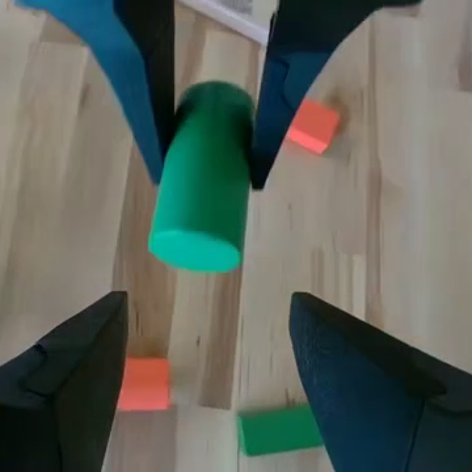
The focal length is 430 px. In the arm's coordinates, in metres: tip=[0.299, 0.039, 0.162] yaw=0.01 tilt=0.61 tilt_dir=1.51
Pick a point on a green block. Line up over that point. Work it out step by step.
Green block: at (274, 432)
Going straight down, the gripper lands at: (180, 337)
Offset right in the picture ≈ 0.056 m
Offset up in the picture ≈ -0.058 m
Picture right, in the arm's axes = (cos(yaw), sin(yaw)) = (cos(0.01), sin(0.01)) = (1.000, 0.010)
Picture up, in the arm's axes = (-sin(yaw), cos(yaw)) = (-0.010, 1.000)
Move = offset right × picture right + offset up × picture up = 0.056 × (1.000, 0.010) + (-0.058) × (-0.010, 1.000) = (0.057, -0.057) m
New position = tip + move = (0.299, 0.039) + (0.057, -0.057) = (0.356, -0.018) m
Distance to move = √(0.057² + (-0.057)²) = 0.081 m
Lined up to begin with (within 0.02 m)? 0.081 ≥ 0.02, so no
